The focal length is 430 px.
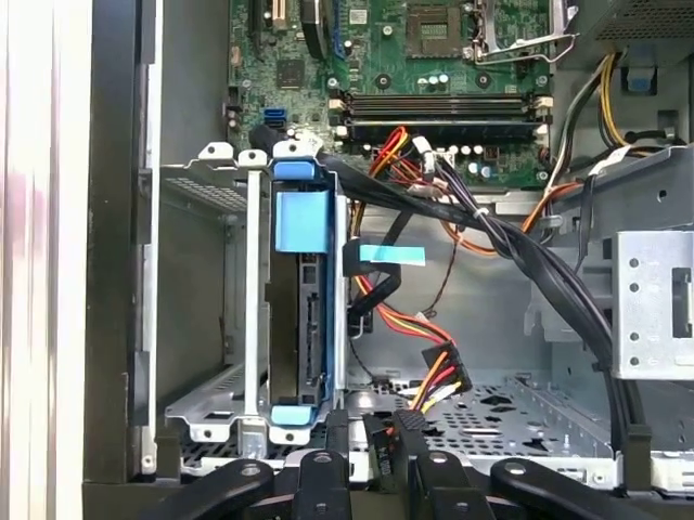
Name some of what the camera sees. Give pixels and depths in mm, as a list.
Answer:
- disk (306, 326): 190 mm
- black plug (380, 444): 157 mm

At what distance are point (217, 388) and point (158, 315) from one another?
0.053 meters

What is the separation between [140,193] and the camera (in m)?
0.177

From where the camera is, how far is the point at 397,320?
252mm

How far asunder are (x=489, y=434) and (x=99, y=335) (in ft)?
0.625

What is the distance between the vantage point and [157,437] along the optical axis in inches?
6.88

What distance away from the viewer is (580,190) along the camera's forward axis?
26.4 centimetres

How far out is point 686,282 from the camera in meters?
0.173

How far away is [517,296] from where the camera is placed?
1.100ft

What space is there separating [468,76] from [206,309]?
258 millimetres

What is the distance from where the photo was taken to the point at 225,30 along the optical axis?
0.328m

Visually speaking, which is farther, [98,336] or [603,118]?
[603,118]

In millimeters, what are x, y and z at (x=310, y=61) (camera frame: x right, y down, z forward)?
(-26, -157, 331)

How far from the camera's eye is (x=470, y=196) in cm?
26.6

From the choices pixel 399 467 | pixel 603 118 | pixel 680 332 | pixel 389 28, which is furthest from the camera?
pixel 389 28

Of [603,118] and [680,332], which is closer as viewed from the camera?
[680,332]

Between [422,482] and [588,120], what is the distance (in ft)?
1.054

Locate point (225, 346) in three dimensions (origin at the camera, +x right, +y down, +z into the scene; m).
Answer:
(-0.094, 0.064, 0.338)
